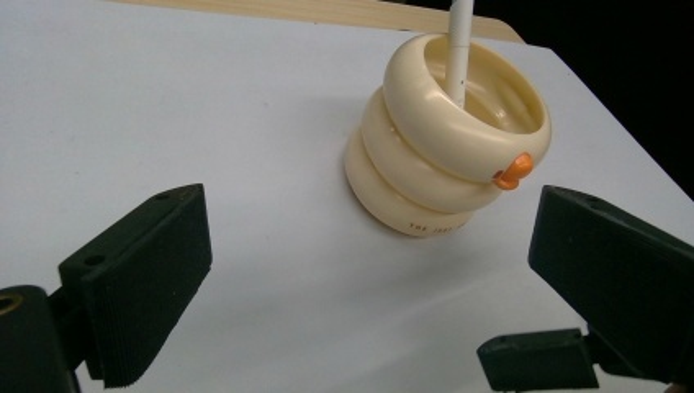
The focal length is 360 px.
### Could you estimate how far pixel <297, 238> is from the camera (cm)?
The camera is 21.4 cm from pixel <297, 238>.

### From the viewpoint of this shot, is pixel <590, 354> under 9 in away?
Yes.

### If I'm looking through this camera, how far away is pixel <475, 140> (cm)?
17.1 cm, roughly.

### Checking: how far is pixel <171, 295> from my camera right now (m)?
I'd say 0.075 m.

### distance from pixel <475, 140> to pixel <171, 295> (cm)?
Estimated: 14.6 cm.

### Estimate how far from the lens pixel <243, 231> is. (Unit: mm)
Depth: 204 mm.

